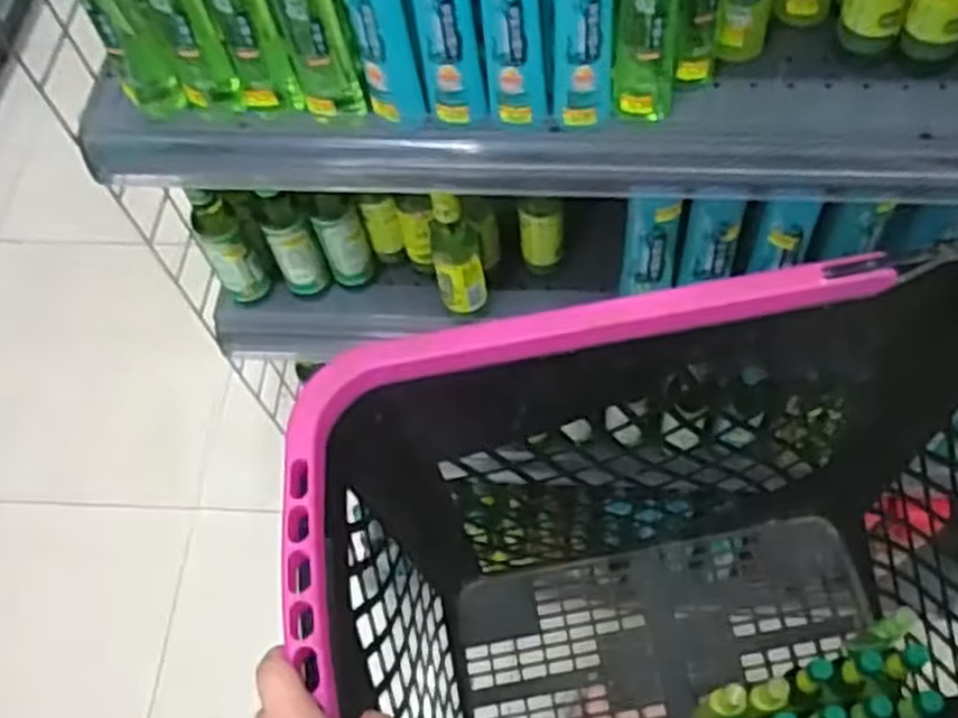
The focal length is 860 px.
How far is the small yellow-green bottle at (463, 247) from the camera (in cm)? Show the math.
Edge pixels: (446, 193), (467, 317)
Actual size ≈ 10.5 cm
Size in pixels = √((467 − 446)² + (317 − 193)²) = 126 px
Depth = focal length × actual size / size in pixels = 860 × 10.5 / 126 = 71.7 cm
